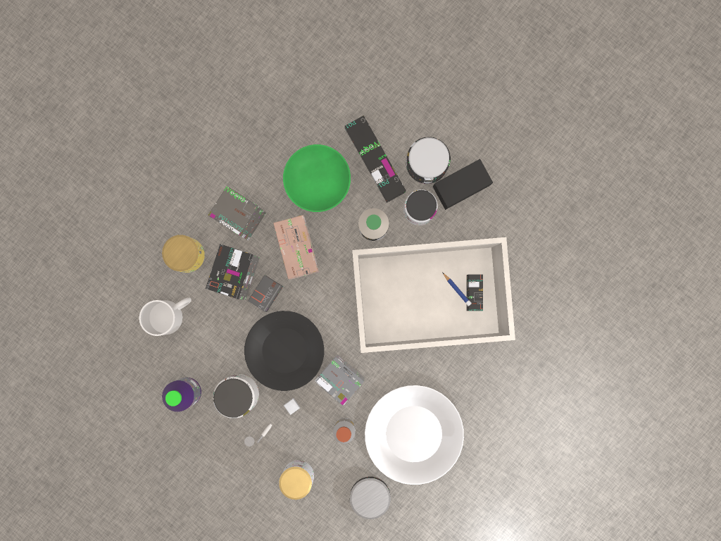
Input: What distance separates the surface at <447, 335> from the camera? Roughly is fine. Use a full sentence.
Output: The estimated depth of the surface at <447, 335> from the camera is 9ft.
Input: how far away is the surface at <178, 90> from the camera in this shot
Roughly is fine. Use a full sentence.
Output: The scene depth at the surface at <178, 90> is 9ft.
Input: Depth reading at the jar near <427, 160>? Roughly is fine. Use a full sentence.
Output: The camera is separated from the jar near <427, 160> by 9ft.
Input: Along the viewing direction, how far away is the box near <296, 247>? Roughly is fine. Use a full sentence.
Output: The box near <296, 247> appears at a camera distance of 9ft.
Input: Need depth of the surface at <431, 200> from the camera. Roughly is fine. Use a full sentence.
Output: The surface at <431, 200> sits 9ft from the camera.
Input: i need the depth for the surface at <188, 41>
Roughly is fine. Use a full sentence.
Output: The image puts the surface at <188, 41> at a depth of 9ft.
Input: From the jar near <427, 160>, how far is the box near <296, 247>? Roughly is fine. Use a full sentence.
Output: The Euclidean distance from the jar near <427, 160> to the box near <296, 247> measures 1ft.
